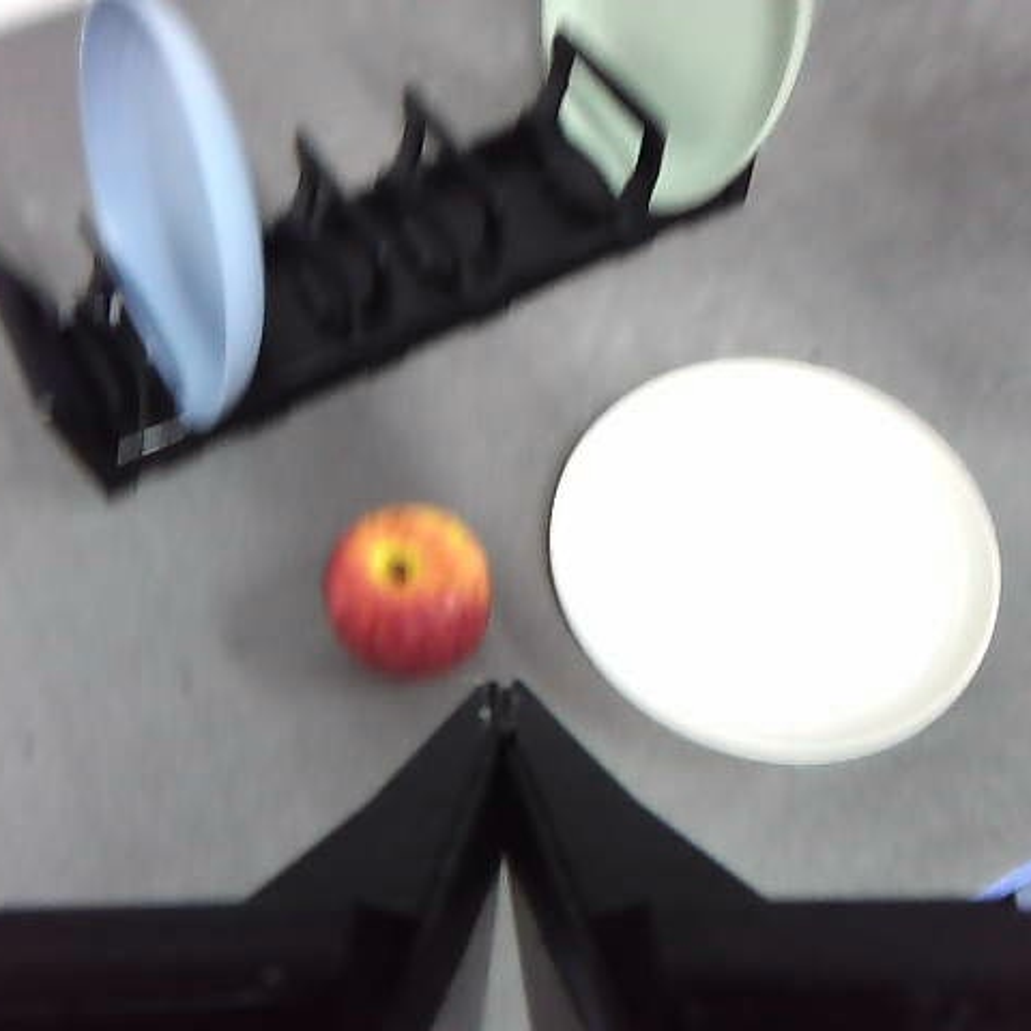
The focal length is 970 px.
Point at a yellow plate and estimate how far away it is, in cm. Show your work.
Location: (776, 555)
Edges: (550, 562), (999, 562)
Size in the image = 999 - 550 = 449 px
Actual size ≈ 20.3 cm
Distance = focal length · actual size / size in the image = 970 · 20.3 / 449 = 43.9 cm
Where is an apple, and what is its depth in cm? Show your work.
Location: (409, 589)
Edges: (407, 505), (407, 677)
Size in the image = 677 - 505 = 172 px
Actual size ≈ 7.5 cm
Distance = focal length · actual size / size in the image = 970 · 7.5 / 172 = 42.3 cm
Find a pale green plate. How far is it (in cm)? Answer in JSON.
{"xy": [690, 86], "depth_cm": 53.1}
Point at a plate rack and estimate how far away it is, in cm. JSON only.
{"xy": [379, 258], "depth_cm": 49.2}
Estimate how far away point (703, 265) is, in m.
0.564
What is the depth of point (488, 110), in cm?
63.4
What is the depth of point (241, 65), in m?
0.665
